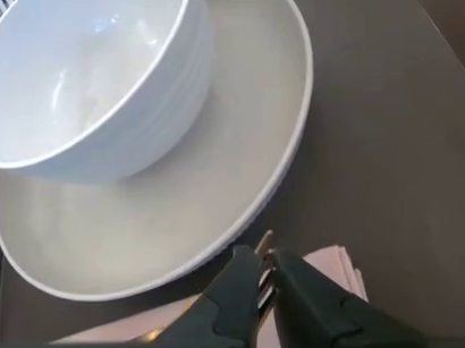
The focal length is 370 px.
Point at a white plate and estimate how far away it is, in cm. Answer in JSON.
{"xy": [101, 242], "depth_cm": 21.5}
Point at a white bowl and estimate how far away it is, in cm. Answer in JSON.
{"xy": [89, 79], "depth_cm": 23.7}
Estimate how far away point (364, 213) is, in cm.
16.9
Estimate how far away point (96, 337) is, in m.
0.195
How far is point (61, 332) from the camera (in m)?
0.214
